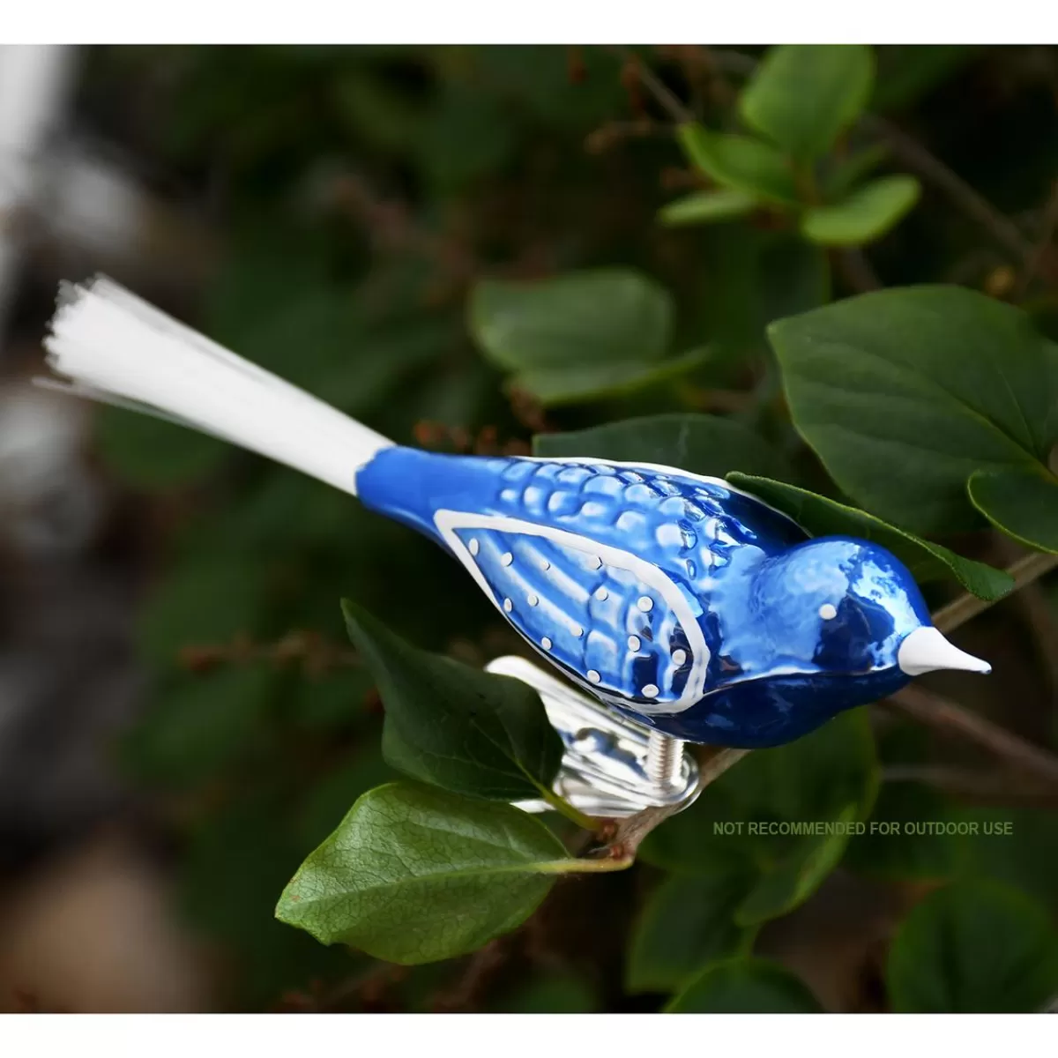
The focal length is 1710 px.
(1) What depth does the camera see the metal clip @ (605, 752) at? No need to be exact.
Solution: approximately 26 cm
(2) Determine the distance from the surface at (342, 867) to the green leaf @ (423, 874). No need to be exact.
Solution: approximately 1 cm
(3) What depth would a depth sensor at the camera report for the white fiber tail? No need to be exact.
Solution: approximately 28 cm
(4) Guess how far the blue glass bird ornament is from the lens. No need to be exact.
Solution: approximately 22 cm
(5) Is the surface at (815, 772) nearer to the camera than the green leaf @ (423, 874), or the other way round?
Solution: the green leaf @ (423, 874)
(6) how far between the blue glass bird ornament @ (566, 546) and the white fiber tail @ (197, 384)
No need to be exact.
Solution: approximately 8 cm
